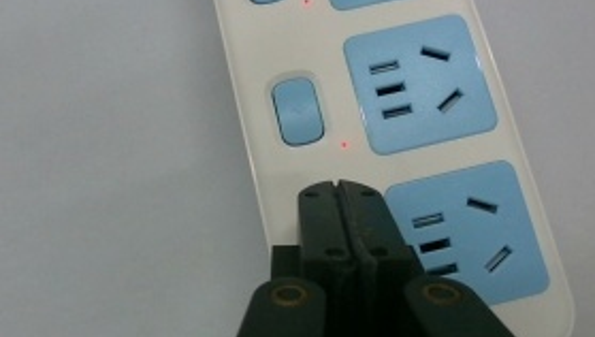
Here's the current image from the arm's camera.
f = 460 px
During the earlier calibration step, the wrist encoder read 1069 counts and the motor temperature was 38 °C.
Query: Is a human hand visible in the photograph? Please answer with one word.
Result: No
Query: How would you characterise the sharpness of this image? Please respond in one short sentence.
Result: The image is somewhat soft and grainy, although the main objects remain recognisable.
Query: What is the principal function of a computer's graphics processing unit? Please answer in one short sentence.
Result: It performs many calculations in parallel, chiefly to render images and video.
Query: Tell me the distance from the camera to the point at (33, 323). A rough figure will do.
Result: I'd say 141 mm.
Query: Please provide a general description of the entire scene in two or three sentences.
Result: A white power strip with light blue socket panels and blue switches lies on a plain grey surface. A dark gripper extends from the bottom of the view and covers part of the strip. Small red lights are visible on the strip near the sockets.
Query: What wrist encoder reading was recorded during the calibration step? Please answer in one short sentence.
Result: The wrist encoder reading was 1069 counts.
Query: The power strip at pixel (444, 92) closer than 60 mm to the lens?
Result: No
